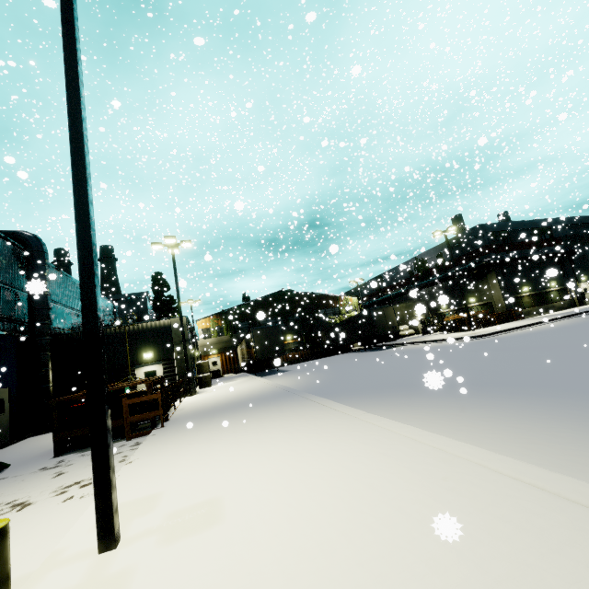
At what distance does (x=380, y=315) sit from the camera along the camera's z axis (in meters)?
29.3

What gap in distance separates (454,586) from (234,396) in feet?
43.1

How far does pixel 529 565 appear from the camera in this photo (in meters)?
2.09

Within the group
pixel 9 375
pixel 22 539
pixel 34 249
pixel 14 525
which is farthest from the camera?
pixel 34 249

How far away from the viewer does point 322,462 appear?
4.51 meters

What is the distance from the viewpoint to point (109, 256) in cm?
5803

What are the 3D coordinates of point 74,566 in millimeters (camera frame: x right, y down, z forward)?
(-2323, 2866, 3104)

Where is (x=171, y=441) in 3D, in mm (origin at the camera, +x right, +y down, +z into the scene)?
(-3227, 3855, 7734)

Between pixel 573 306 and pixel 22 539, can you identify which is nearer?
pixel 22 539

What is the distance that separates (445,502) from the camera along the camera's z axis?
296cm

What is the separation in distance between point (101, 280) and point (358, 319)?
167ft

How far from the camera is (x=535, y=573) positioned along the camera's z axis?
2018 mm

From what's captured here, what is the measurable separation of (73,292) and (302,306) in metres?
27.7

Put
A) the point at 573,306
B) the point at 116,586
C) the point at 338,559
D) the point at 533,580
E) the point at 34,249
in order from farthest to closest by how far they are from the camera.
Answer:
the point at 573,306, the point at 34,249, the point at 116,586, the point at 338,559, the point at 533,580

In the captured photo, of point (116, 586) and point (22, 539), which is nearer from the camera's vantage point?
point (116, 586)

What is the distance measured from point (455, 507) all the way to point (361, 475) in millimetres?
1262

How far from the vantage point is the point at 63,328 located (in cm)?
2064

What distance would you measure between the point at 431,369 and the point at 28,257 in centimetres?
2159

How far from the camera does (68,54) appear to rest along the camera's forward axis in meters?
4.36

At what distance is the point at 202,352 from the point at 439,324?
31184 mm

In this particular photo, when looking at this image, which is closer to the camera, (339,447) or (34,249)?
(339,447)

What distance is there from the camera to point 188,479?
4879 mm

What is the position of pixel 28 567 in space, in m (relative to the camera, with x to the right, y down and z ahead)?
(-3.19, 3.27, 3.53)
